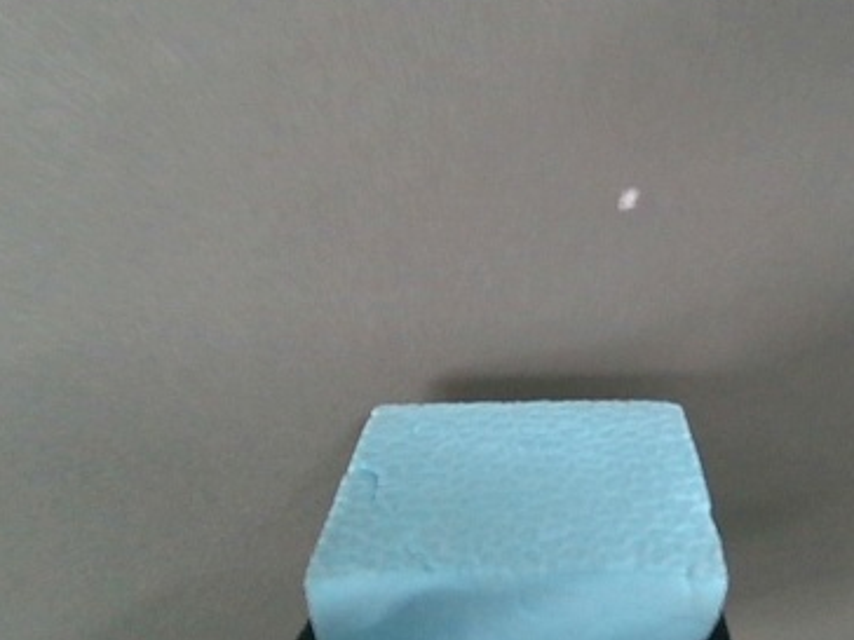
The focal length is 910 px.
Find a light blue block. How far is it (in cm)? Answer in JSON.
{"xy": [519, 566], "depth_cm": 12.6}
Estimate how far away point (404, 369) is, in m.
0.188
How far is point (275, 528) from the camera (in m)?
0.195
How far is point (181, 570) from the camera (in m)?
0.195
